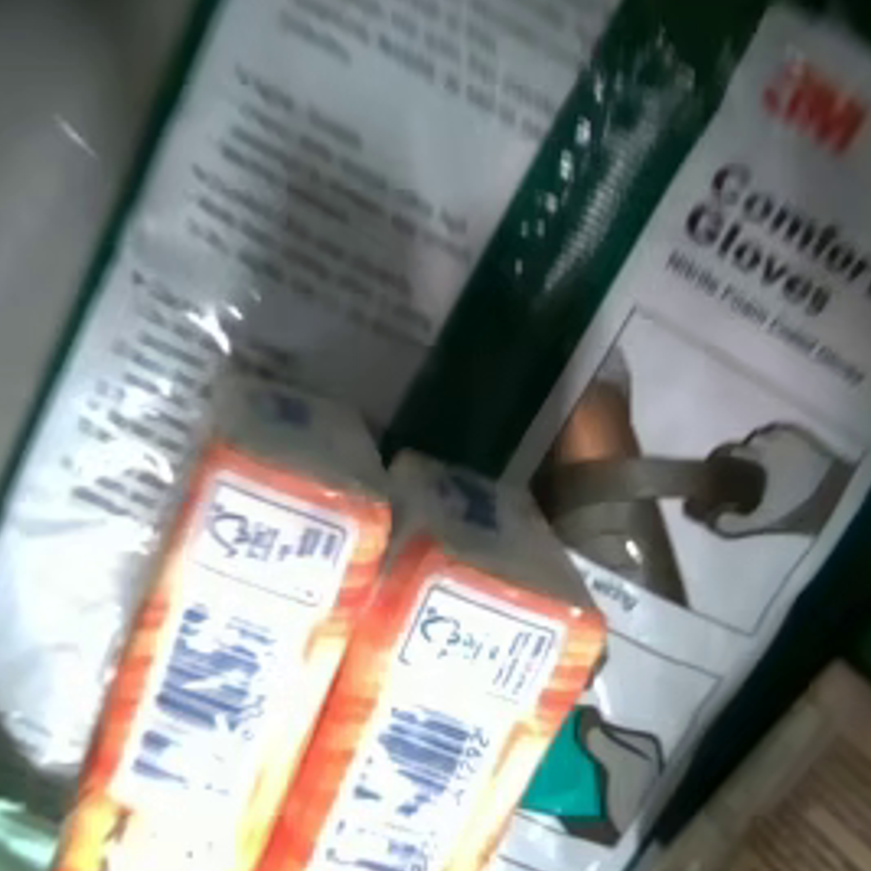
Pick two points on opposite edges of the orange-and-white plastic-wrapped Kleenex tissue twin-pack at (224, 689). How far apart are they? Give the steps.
Physical span ≈ 2.4 cm
Endpoints: (126, 652), (310, 721)
Span in the image = √((310 − 126)² + (721 − 652)²) = 197 px
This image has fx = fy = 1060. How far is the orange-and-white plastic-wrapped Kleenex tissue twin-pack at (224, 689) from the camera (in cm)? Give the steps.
Depth = focal length × physical span / span in the image = 1060 × 2.4 / 197 = 12.9 cm
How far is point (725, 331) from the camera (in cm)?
16.5
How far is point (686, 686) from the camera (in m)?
0.187
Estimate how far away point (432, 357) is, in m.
0.167
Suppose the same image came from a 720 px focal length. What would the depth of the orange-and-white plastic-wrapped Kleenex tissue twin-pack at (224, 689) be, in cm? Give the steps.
Depth = focal length × physical span / span in the image = 720 × 2.4 / 197 = 8.8 cm
